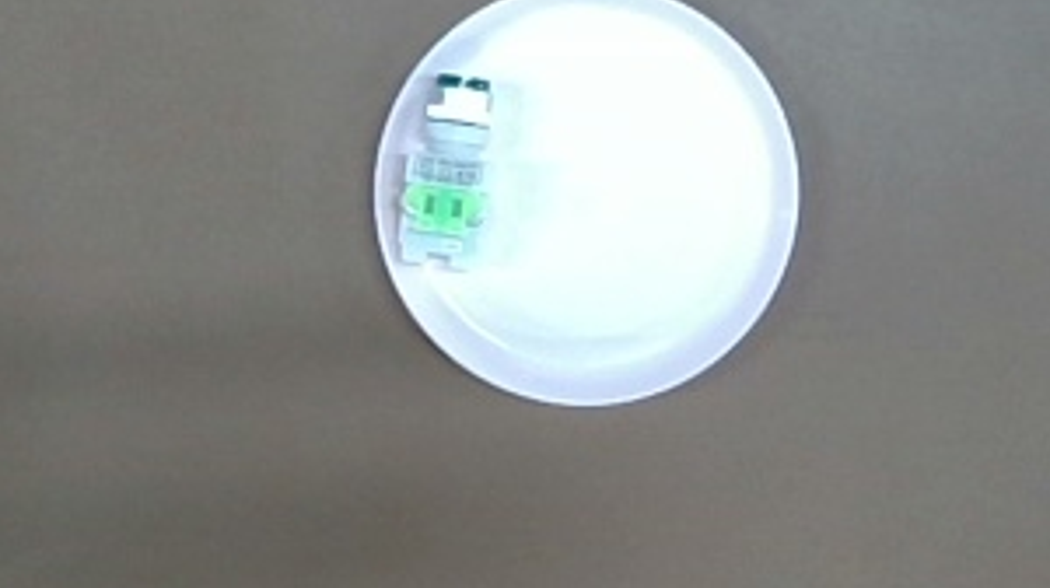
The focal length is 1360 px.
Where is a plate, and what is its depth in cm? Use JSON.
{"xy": [659, 208], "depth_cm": 60.2}
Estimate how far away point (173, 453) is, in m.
0.62
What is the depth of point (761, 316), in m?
0.61
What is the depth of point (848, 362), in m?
0.61
